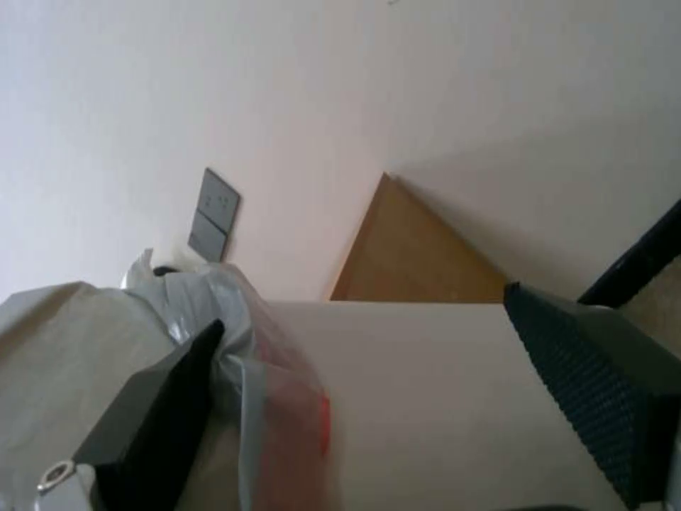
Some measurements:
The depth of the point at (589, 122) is 53 cm.
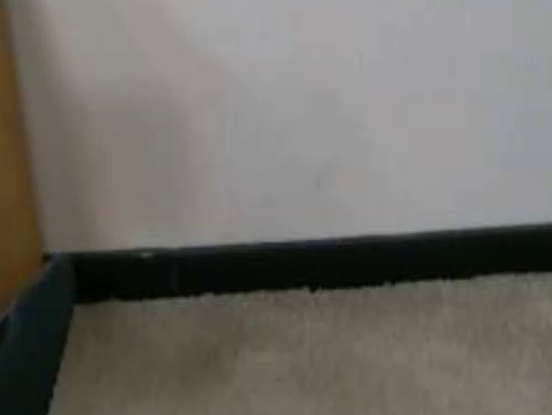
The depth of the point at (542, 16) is 65 cm.
